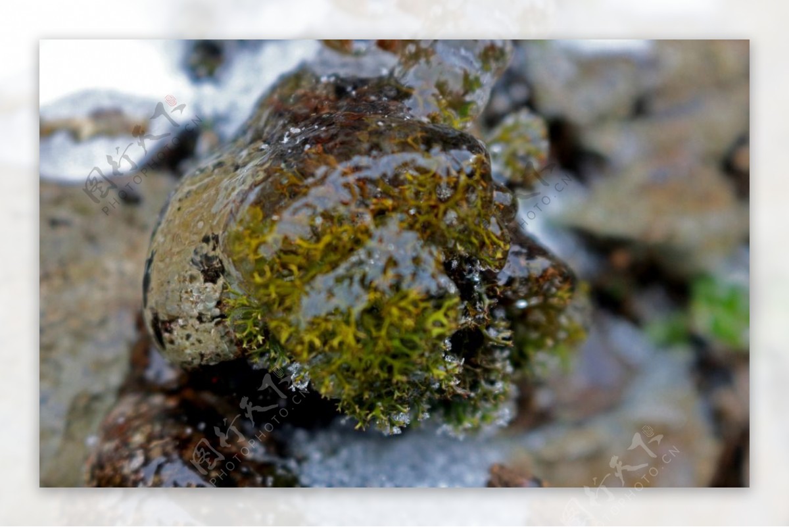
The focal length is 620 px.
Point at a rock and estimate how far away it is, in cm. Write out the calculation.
Pixel: (358, 243)
Opposite edges: (146, 262), (553, 258)
Size in pixels = √((553 − 146)² + (262 − 258)²) = 407 px
Physical size ≈ 7.5 cm
Depth = focal length × physical size / size in pixels = 620 × 7.5 / 407 = 11.4 cm
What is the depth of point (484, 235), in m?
0.115
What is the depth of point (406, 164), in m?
0.110
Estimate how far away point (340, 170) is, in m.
0.109
